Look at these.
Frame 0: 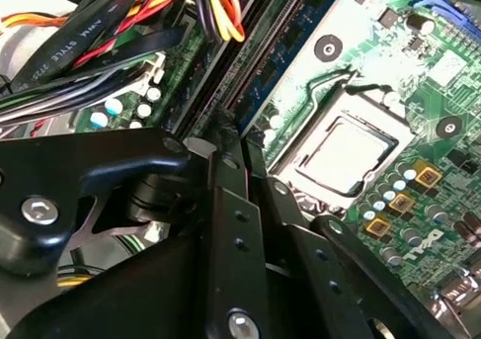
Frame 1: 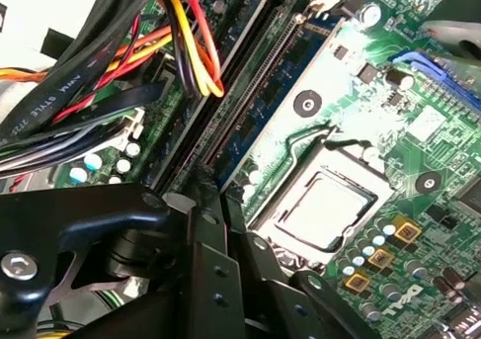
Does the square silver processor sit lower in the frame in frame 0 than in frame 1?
no

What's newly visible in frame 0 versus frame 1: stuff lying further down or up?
down

